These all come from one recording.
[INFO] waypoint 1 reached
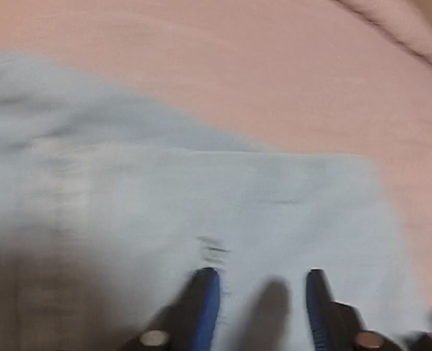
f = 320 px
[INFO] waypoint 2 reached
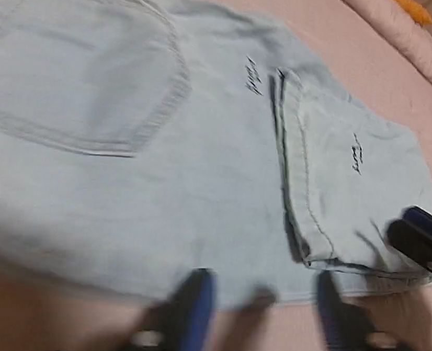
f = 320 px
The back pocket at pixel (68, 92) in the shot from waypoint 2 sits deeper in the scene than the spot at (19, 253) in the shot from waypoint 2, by 0.04 meters.
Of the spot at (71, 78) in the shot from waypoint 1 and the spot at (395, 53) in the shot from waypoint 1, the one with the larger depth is the spot at (395, 53) in the shot from waypoint 1.
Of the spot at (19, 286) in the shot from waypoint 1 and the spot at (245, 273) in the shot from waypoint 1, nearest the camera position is the spot at (19, 286) in the shot from waypoint 1.
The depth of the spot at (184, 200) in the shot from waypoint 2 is 0.14 meters.
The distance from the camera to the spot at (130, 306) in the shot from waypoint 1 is 0.10 meters.
